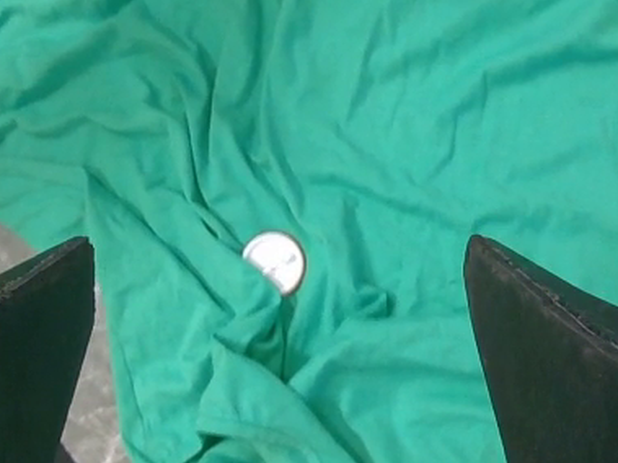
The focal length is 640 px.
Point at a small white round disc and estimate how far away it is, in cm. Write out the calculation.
Location: (274, 261)
Opposite edges: (256, 234), (303, 282)
Size in the image = √((303 − 256)² + (282 − 234)²) = 67 px
Real size ≈ 4.4 cm
Distance = focal length × real size / size in the image = 640 × 4.4 / 67 = 42.0 cm
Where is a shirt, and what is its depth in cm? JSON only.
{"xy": [419, 30], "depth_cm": 40.7}
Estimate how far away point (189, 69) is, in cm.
46.0
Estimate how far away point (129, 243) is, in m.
0.445
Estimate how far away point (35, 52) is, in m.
0.519
